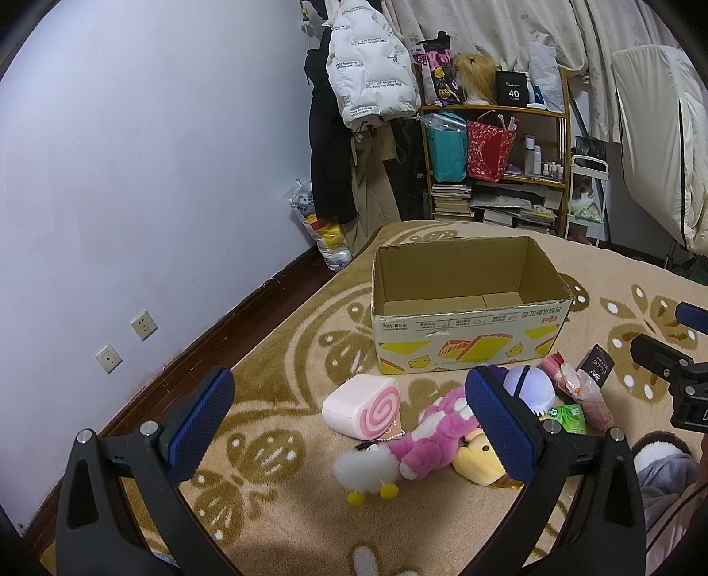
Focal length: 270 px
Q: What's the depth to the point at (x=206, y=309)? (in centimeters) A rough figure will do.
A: About 106 cm
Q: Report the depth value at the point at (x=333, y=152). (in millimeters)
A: About 1075 mm
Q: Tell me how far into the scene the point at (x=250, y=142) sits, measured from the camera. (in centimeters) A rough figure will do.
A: About 102 cm
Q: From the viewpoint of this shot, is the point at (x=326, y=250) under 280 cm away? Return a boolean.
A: True
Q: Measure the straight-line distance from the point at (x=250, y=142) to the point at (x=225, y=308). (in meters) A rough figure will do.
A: About 0.75 m
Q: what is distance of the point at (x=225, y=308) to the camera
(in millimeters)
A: About 1137 mm
